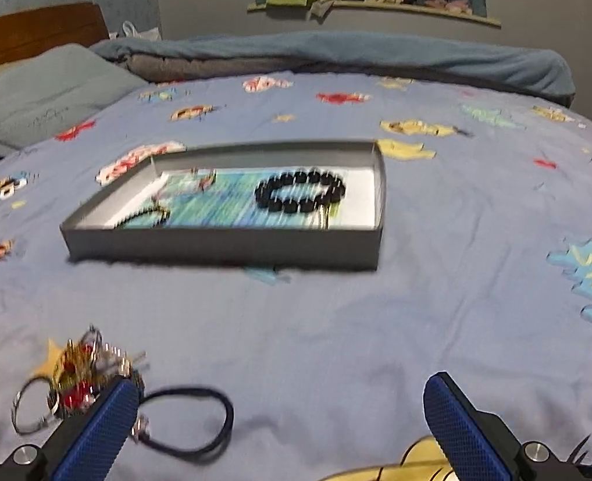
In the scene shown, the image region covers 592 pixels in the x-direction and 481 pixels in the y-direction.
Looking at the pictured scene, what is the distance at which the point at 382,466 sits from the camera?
0.130m

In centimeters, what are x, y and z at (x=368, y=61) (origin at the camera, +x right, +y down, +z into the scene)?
(24.4, -60.2, 107.4)

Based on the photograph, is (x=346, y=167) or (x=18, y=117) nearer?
(x=346, y=167)

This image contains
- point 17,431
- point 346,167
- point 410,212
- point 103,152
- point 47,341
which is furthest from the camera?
point 103,152

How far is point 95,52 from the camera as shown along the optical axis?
4.002ft

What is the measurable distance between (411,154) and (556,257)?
244 millimetres

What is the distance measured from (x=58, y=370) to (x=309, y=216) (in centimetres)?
24.3

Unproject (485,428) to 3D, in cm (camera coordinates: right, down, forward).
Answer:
(4.8, 4.5, 7.1)

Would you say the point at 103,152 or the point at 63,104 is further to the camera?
the point at 63,104

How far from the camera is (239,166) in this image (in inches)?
16.94

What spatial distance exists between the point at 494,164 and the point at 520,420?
0.381 meters

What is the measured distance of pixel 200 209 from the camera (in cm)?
36.0

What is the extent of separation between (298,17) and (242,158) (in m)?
2.086

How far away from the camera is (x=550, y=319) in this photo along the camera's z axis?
0.638 feet

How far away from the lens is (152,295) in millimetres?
246

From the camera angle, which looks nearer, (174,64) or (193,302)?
(193,302)

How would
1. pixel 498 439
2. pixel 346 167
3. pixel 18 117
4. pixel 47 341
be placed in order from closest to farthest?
pixel 498 439
pixel 47 341
pixel 346 167
pixel 18 117

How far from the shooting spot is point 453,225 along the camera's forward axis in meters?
0.293

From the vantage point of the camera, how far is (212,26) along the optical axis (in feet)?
6.917

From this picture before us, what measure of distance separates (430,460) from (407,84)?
102.8cm

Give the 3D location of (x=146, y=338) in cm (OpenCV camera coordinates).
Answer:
(-9.5, 6.1, 20.8)

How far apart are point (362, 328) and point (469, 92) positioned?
98.8 cm

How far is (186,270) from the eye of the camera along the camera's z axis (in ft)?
0.879
